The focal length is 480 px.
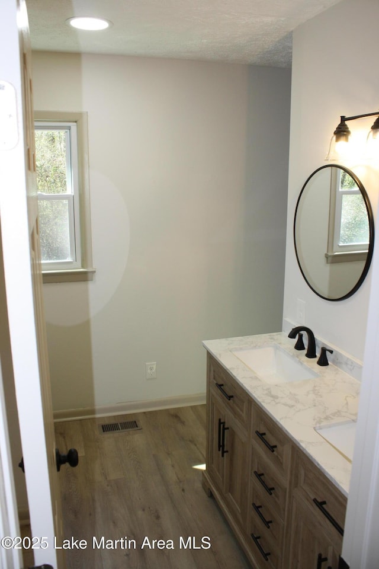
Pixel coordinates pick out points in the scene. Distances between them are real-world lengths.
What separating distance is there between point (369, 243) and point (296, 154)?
813 mm

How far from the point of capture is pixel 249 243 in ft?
12.3

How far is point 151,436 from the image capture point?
340 cm

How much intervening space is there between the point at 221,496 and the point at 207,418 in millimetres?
420

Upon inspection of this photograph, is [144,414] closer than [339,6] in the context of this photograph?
No

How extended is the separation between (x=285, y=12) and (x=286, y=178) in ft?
5.05

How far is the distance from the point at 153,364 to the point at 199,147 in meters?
1.68

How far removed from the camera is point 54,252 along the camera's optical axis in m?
3.47

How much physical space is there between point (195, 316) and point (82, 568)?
1923 millimetres

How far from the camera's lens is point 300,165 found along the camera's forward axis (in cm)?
263

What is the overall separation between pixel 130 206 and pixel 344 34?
180 cm

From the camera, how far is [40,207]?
3.38m

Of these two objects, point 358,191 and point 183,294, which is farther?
point 183,294

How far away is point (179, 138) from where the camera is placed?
346 centimetres

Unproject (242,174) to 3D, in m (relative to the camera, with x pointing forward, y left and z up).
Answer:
(3.64, -0.40, 0.84)

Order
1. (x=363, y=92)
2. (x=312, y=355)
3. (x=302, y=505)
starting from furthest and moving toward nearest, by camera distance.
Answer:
(x=312, y=355)
(x=363, y=92)
(x=302, y=505)

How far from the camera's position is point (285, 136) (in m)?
3.69

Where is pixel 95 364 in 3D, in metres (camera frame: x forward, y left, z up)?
(3.60, 0.71, -0.60)

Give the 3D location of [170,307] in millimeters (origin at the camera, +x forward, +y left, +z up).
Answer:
(3688, 148, -180)

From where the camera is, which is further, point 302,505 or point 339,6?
point 339,6

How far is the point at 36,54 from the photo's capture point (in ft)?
10.2

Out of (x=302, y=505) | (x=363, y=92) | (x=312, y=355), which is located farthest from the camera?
(x=312, y=355)

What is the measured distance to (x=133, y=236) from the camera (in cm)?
350
